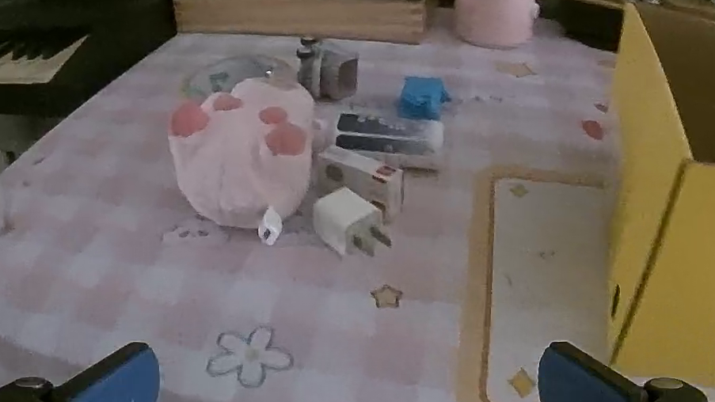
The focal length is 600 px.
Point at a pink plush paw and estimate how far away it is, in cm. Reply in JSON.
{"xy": [241, 157], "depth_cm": 31.5}
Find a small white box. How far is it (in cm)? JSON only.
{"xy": [364, 174], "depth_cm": 34.4}
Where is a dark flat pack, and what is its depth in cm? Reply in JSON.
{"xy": [388, 137], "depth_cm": 38.0}
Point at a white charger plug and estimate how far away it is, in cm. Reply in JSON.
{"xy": [348, 224], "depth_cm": 31.8}
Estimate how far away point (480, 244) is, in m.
0.334
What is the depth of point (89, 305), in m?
0.303
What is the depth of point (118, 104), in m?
0.507
